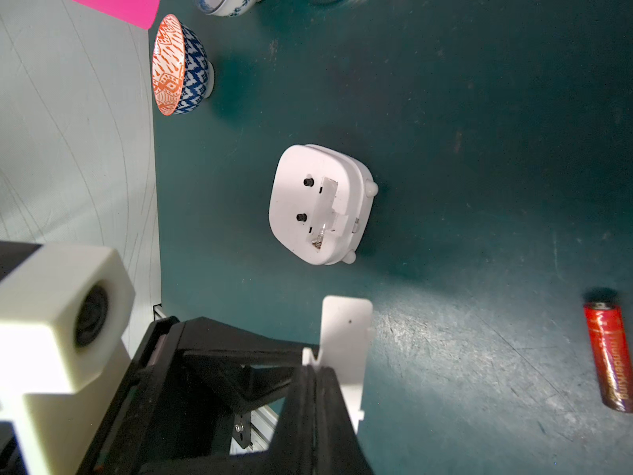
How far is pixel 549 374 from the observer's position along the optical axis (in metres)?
0.17

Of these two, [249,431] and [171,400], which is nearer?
[171,400]

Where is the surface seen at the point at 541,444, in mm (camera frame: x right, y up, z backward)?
(138, -119, -172)

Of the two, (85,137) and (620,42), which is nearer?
(620,42)

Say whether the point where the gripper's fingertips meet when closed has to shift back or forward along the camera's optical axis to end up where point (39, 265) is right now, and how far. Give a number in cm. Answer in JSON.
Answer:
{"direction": "back", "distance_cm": 2.7}

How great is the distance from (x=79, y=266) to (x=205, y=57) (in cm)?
36.7

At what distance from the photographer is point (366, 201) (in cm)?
21.9

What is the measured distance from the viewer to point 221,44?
0.36 m

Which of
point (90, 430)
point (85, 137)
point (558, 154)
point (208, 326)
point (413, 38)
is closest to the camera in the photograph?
point (90, 430)

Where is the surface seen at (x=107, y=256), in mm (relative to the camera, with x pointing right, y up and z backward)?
(-63, -5, -78)

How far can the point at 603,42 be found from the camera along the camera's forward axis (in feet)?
0.47

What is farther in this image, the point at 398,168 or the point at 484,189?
the point at 398,168

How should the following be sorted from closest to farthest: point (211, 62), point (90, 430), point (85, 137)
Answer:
point (90, 430), point (211, 62), point (85, 137)

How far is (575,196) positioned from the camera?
0.507 feet

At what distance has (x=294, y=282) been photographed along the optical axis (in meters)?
0.30

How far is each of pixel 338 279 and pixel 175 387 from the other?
0.582ft

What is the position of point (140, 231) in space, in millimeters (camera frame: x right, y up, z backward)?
(-407, 13, -596)

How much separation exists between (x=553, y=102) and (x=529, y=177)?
0.04 metres

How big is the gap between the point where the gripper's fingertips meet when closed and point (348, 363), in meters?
0.02

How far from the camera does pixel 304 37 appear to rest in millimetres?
268

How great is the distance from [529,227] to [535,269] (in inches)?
0.94

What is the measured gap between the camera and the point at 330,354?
9.7 cm

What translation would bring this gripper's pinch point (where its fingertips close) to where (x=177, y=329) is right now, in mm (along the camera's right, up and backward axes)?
(-61, 9, -25)

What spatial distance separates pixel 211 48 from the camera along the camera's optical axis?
380 mm

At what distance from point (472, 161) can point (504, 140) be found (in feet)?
0.07

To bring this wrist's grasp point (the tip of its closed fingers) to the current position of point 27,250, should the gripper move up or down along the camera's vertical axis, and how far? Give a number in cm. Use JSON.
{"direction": "up", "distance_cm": 4.6}

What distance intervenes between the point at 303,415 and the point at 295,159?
197 millimetres
